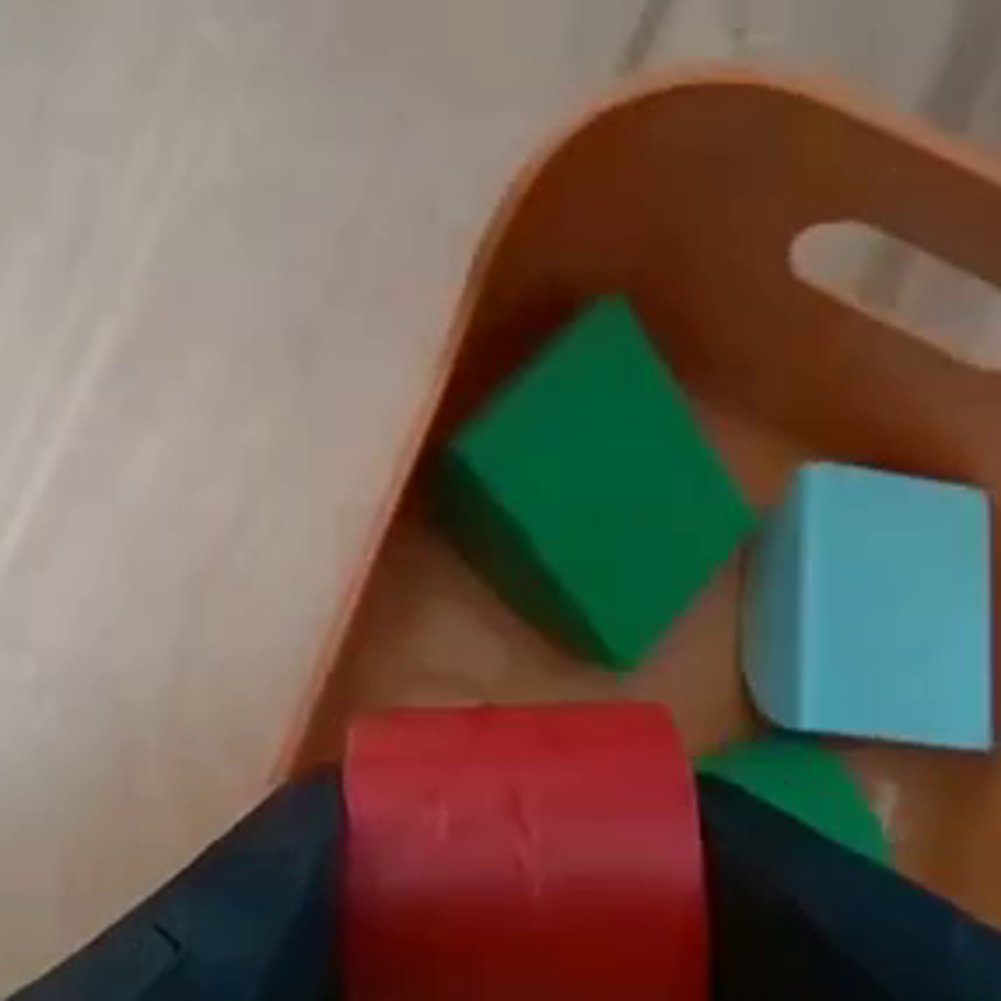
Would the NumPy slice img[:, img.shape[1] // 2:] include the light blue block seen at (873, 603)?
a. no
b. yes
b
Which half of the frame is the better place to drop a tool that must not touch the light blue block seen at (873, 603), right or left?
a. right
b. left
b
